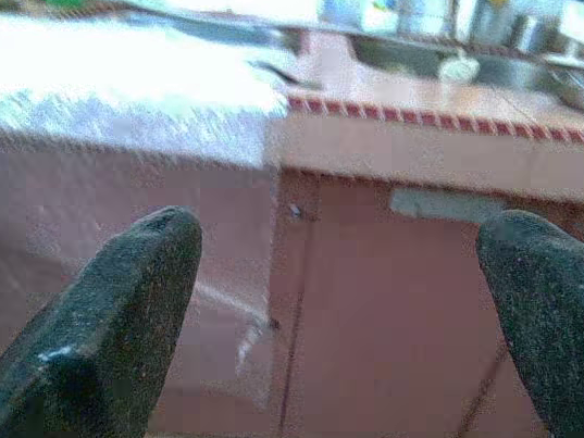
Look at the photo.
- Report the depth value at the point at (x=233, y=217).
- 485 mm
- Between the point at (x=233, y=217) and the point at (x=368, y=110), what's the distance?
- 186 mm
- Work out whether the point at (x=149, y=353) or the point at (x=516, y=69) is the more distant one.
- the point at (x=516, y=69)
- Give an estimate of the distance between the point at (x=516, y=69) and the point at (x=306, y=309).
- 628 mm
